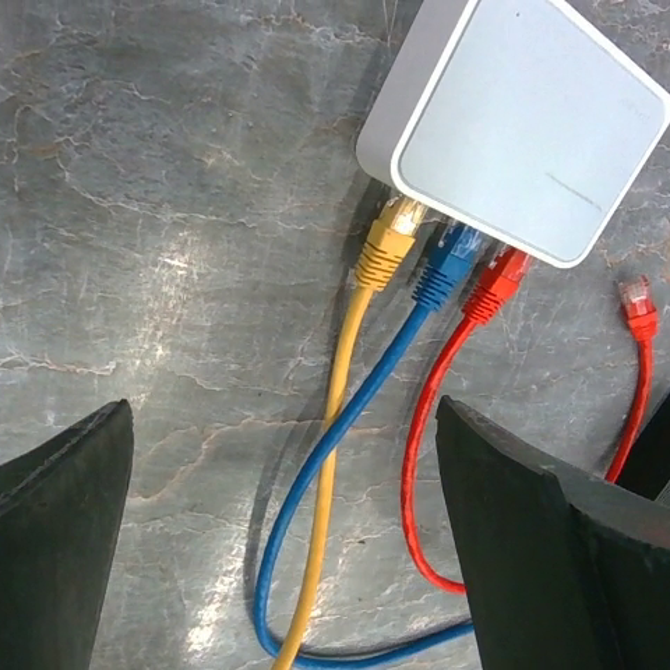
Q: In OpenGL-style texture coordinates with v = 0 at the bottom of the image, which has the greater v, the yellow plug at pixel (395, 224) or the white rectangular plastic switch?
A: the white rectangular plastic switch
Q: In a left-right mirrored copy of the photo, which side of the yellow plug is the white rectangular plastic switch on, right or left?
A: left
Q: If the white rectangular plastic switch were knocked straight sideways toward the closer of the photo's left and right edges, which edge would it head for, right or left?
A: right
